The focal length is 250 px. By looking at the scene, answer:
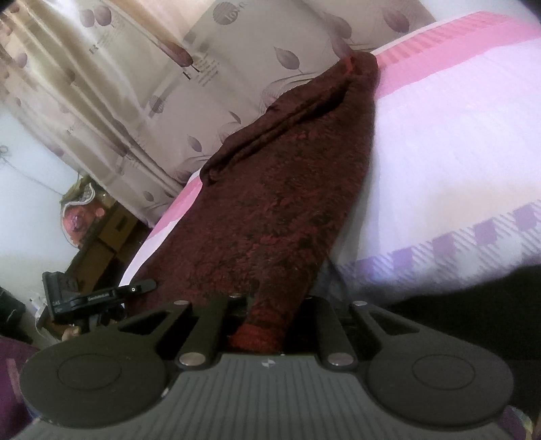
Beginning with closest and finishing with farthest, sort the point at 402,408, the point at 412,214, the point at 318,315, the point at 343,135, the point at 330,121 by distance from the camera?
the point at 402,408, the point at 318,315, the point at 412,214, the point at 343,135, the point at 330,121

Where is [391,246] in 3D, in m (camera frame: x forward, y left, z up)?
(0.153, -0.083, -0.015)

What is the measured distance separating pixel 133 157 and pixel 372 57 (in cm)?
101.2

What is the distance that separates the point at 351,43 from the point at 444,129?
0.495 m

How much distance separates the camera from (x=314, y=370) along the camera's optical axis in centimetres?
5.2

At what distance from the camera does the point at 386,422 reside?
33mm

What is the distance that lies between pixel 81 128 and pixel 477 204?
1477mm

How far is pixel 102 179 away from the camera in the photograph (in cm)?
116.8

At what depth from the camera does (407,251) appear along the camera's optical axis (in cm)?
14.2

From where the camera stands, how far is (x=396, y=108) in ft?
0.822

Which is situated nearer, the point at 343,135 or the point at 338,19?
the point at 343,135

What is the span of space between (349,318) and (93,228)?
145.0cm

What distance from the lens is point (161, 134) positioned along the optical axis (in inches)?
36.19

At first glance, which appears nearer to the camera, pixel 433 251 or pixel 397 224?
pixel 433 251

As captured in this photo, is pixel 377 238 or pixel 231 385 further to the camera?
pixel 377 238

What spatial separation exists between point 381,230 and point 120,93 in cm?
104.5

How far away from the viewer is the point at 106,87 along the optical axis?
0.751 m

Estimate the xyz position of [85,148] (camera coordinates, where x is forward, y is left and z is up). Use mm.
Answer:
(1100, 1014, 425)

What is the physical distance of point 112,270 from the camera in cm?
115.3

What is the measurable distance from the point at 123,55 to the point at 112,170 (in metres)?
0.689

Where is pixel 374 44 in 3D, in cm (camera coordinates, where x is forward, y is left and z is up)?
(47.2, -27.4, 45.5)

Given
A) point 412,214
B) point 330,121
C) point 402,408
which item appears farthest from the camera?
point 330,121

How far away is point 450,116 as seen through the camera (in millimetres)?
174
